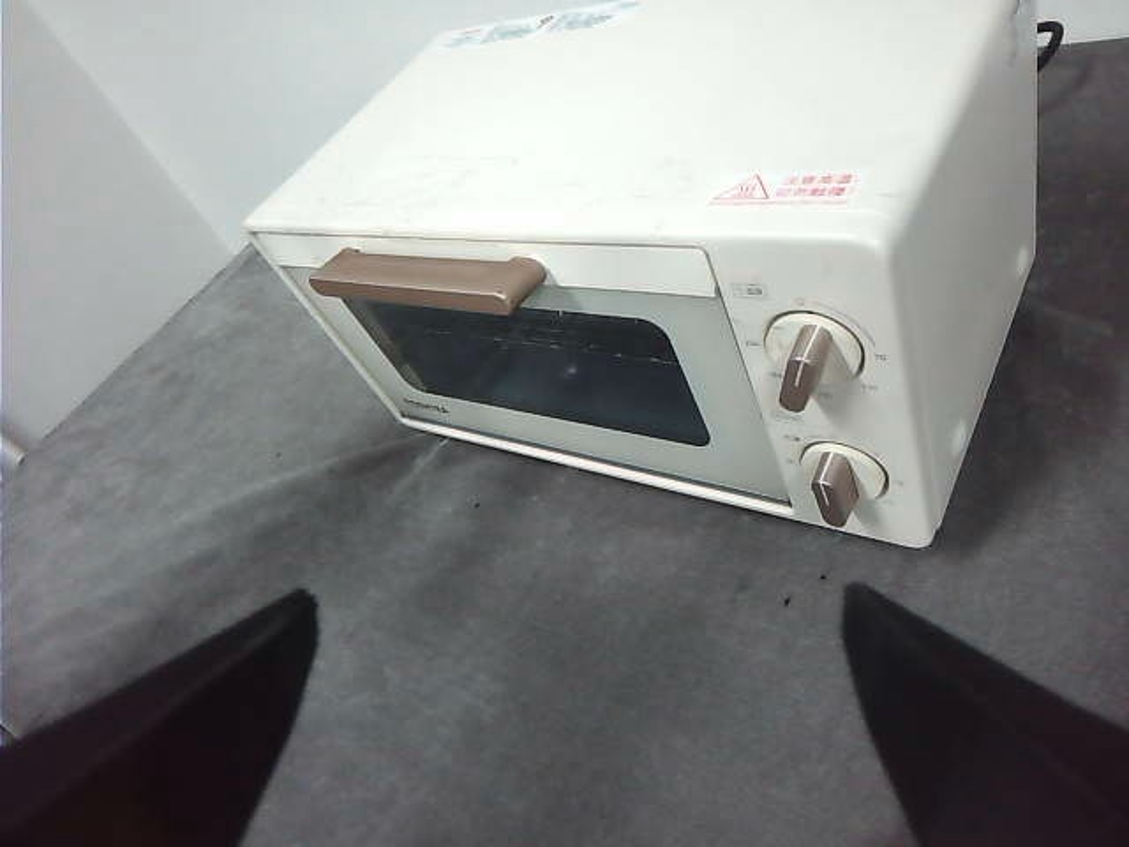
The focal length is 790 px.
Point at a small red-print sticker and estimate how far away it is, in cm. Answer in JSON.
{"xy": [801, 186], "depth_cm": 27.5}
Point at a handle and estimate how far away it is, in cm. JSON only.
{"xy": [410, 281], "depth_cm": 36.0}
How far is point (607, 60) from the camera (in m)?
0.41
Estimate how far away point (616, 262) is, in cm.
31.2
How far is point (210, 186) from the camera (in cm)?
136.3
